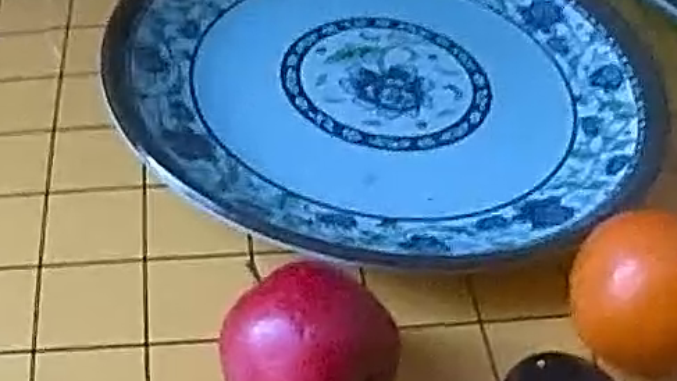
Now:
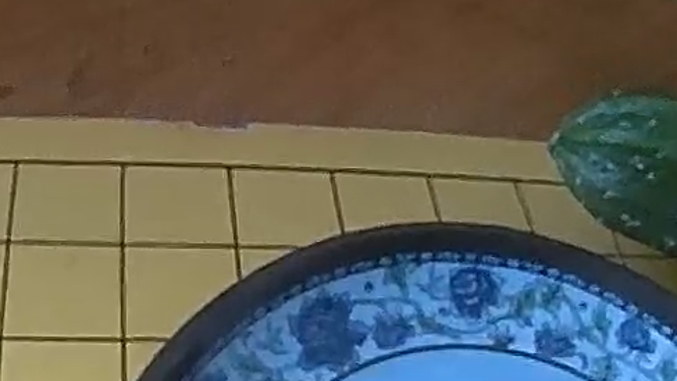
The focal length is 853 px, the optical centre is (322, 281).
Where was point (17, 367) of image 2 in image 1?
out of view
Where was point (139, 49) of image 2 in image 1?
out of view
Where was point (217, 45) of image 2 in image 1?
out of view
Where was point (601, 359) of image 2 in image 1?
out of view
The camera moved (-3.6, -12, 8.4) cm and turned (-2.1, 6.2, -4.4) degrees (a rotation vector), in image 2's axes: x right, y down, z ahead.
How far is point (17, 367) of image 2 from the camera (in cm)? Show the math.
Same point in image 1: out of view, so can't triangulate
Estimated depth ≈ 15.0 cm
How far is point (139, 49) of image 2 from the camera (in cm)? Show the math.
Same point in image 1: out of view, so can't triangulate
Estimated depth ≈ 21.3 cm
